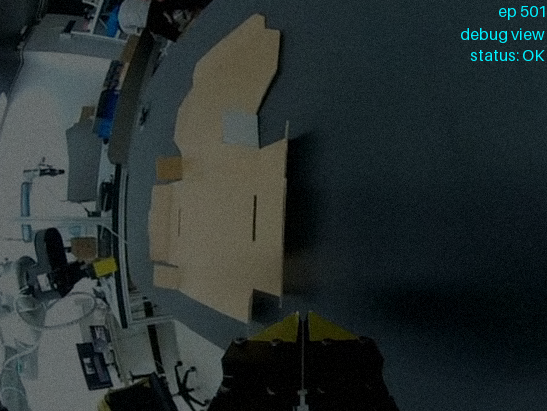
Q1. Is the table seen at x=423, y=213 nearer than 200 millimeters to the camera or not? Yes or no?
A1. yes

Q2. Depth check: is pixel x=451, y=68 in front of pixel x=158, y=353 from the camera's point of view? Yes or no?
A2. yes

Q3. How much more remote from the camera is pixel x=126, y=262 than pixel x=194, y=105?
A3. 891 millimeters

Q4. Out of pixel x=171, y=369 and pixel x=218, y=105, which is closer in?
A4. pixel x=218, y=105

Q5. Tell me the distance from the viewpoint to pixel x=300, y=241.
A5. 203 millimeters

